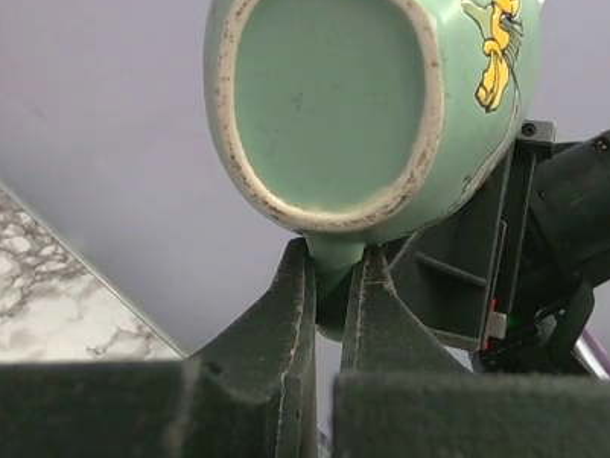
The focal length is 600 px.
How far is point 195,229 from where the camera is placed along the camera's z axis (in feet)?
2.50

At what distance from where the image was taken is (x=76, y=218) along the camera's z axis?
0.79 meters

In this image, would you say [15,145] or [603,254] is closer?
[603,254]

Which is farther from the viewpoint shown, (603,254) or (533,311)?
(533,311)

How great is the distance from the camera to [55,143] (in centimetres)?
76.4

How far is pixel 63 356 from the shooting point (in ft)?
2.13

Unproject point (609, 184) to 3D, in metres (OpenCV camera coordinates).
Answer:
(0.151, -0.022, 0.280)

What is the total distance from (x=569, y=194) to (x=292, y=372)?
0.791ft

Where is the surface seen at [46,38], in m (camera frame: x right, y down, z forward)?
(-0.304, -0.225, 0.718)

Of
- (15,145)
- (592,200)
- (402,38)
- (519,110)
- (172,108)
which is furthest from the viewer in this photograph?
(15,145)

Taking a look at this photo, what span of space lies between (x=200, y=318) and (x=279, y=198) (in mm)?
718

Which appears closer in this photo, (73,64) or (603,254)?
(603,254)

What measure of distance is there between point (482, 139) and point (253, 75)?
0.147 feet

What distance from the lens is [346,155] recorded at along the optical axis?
106 mm

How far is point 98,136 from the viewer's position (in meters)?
0.75

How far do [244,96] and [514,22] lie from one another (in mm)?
54

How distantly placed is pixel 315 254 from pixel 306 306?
0.03 metres

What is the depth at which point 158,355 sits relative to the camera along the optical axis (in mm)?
741

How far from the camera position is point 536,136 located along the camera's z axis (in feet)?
0.76

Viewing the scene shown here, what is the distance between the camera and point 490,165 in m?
0.12

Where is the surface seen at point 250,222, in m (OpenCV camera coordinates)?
(-0.066, -0.009, 0.743)

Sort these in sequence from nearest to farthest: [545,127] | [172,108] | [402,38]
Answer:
[402,38]
[545,127]
[172,108]
